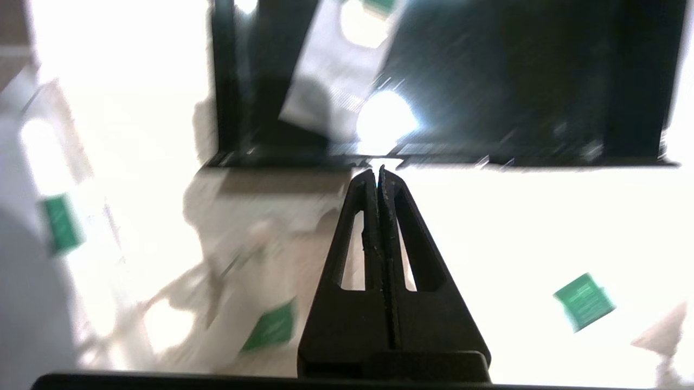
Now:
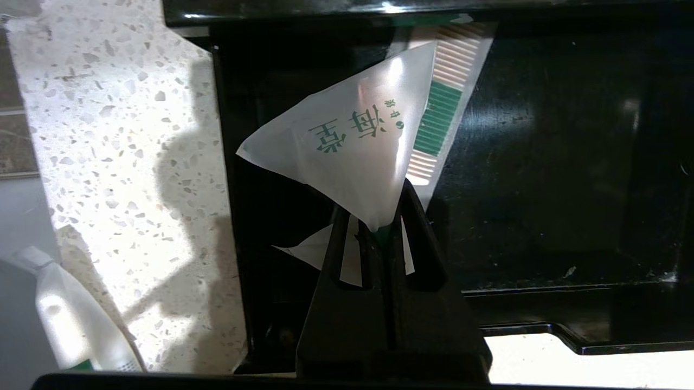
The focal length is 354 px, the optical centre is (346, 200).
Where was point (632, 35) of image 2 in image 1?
out of view
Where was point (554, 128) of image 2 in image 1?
out of view
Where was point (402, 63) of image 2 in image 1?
out of view
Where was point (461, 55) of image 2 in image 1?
out of view
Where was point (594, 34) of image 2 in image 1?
out of view
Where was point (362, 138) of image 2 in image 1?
out of view
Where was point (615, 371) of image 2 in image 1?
[560, 240]
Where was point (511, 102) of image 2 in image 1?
out of view
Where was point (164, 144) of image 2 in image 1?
out of view
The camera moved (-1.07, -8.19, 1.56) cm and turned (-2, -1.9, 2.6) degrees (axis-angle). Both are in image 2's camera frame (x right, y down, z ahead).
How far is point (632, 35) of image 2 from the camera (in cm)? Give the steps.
Match in image 1: out of view, so can't triangulate
Depth by eye ≈ 14.4 cm
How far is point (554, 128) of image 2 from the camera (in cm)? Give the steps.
Match in image 1: out of view, so can't triangulate
Depth by eye ≈ 15.3 cm
